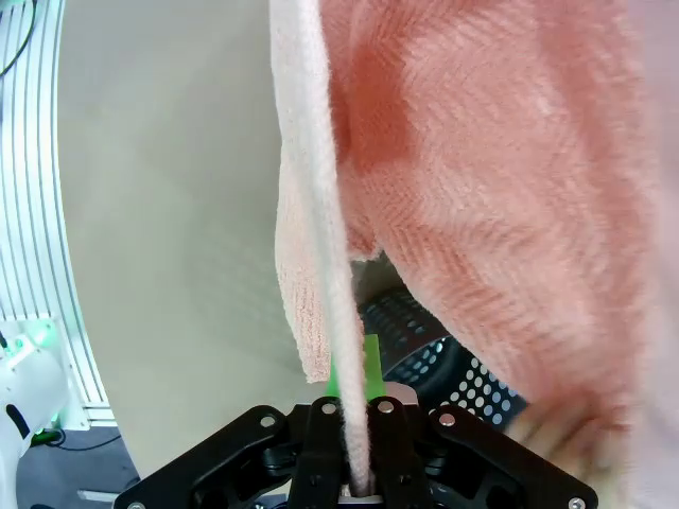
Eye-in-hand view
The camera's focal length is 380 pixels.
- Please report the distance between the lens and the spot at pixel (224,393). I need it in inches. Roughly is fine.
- That's 20 in.
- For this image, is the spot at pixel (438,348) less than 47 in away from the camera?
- yes
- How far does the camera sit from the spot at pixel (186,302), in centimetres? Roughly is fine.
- The spot at pixel (186,302) sits about 46 cm away.
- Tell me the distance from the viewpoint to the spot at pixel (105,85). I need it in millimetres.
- It's about 375 mm away.
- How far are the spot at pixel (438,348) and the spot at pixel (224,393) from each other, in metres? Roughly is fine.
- It comes to 0.32 m.
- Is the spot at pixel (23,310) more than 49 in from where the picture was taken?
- no
